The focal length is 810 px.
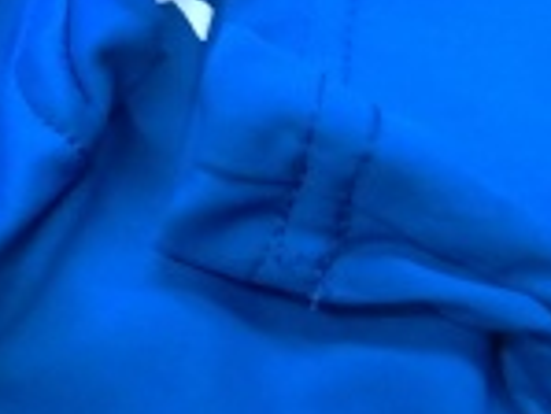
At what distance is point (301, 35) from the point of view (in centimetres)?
7.8

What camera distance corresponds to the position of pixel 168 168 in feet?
0.244

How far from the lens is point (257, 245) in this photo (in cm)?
6.9

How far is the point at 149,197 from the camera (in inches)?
2.90

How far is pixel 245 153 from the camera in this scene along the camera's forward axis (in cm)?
6.7

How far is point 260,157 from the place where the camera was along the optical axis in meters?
0.068

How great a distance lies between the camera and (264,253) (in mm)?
70
